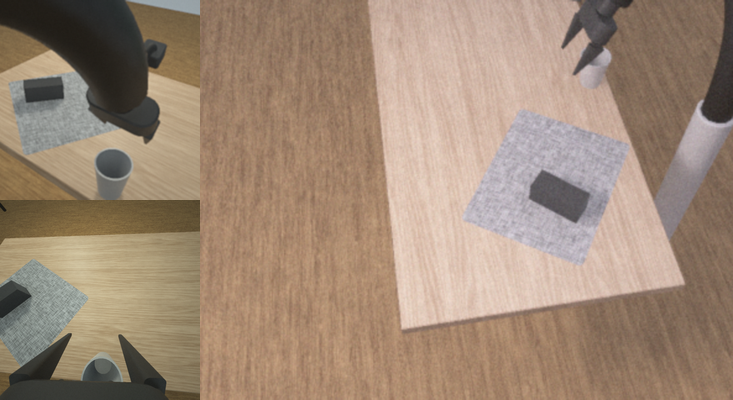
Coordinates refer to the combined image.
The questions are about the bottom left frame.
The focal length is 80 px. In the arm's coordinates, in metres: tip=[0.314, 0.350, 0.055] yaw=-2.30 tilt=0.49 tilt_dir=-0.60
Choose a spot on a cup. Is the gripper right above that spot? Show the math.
Cup: pixel (101, 369)
Going straight down, the gripper lands at: (98, 333)
Gap right in the image ~ 0.011 m
Gap up in the image ~ -0.083 m
Image right, in the arm's axes = (cos(yaw), sin(yaw)) = (cos(-2.30), sin(-2.30)) = (-0.666, -0.746)
Image up, in the arm's axes = (-sin(yaw), cos(yaw)) = (0.746, -0.666)
Move = gap right * image right + gap up * image up = 0.011 * (-0.666, -0.746) + (-0.083) * (0.746, -0.666) = (-0.069, 0.047) m
Goal = tip + move = (0.314, 0.350) + (-0.069, 0.047) = (0.245, 0.397) m
Length of the move = sqrt((-0.069)**2 + 0.047**2) = 0.083 m
Lined up (within 0.02 m)? 0.083 >= 0.02, so no
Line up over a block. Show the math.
Block: pixel (12, 297)
Going straight down, the gripper lands at: (98, 333)
Gap right in the image ~ -0.270 m
Gap up in the image ~ 0.097 m
Image right, in the arm's axes = (cos(yaw), sin(yaw)) = (cos(-2.30), sin(-2.30)) = (-0.666, -0.746)
Image up, in the arm's axes = (-sin(yaw), cos(yaw)) = (0.746, -0.666)
Move = gap right * image right + gap up * image up = -0.270 * (-0.666, -0.746) + 0.097 * (0.746, -0.666) = (0.252, 0.137) m
Goal = tip + move = (0.314, 0.350) + (0.252, 0.137) = (0.566, 0.487) m
Length of the move = sqrt(0.252**2 + 0.137**2) = 0.287 m
Lined up already (within 0.02 m)? 0.287 >= 0.02, so no
